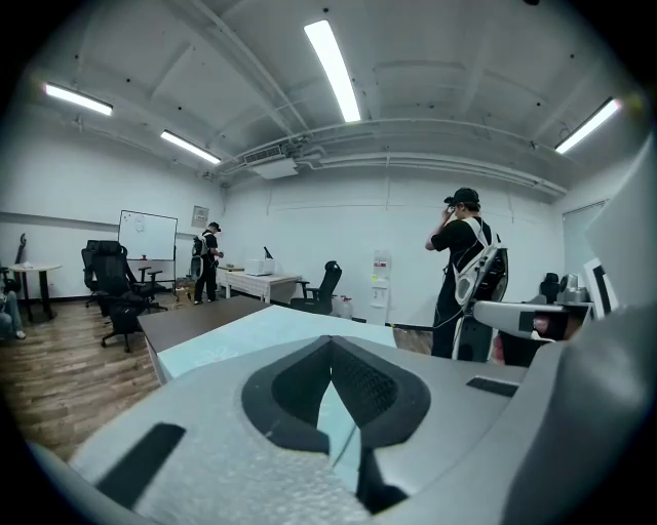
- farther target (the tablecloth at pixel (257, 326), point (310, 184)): point (310, 184)
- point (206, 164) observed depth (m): 2.75
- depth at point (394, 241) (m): 2.46
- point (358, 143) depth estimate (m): 2.40
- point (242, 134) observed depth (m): 2.28
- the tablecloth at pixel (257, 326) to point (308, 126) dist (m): 3.13
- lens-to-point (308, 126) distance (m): 2.27
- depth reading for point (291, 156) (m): 2.47
